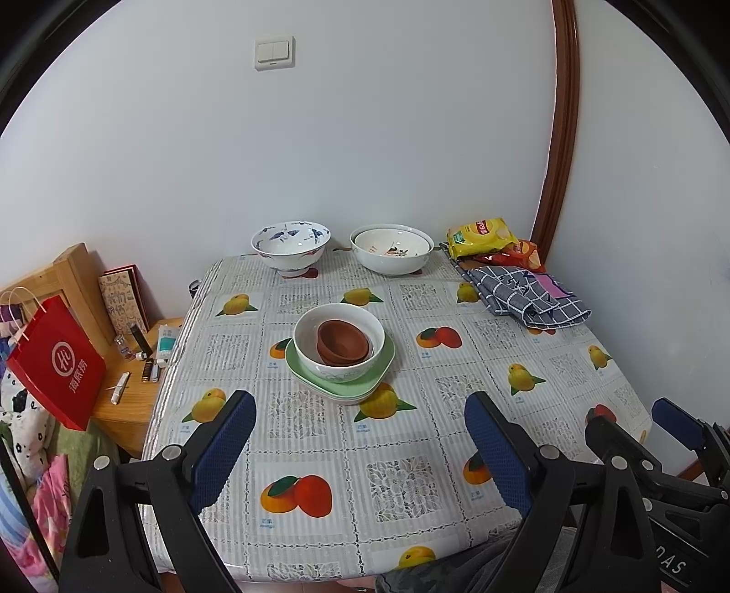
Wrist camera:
<question>How far is the white bowl at (306, 347) to the spot at pixel (346, 448)?</question>
<answer>14.3 cm</answer>
<question>From this vantage point, how far off is the white bowl at (306, 347)?</question>
<answer>36.9 cm</answer>
<question>For this photo, is the spot at pixel (516, 332) or the spot at pixel (185, 429) closer to the camera?</question>
<answer>the spot at pixel (185, 429)</answer>
<question>Depth of the spot at pixel (263, 360) from the viewer?</question>
<answer>42.7 cm</answer>
<question>Find the distance between the fruit-print tablecloth at (456, 456) and the camera.</question>
<answer>31.4 cm</answer>
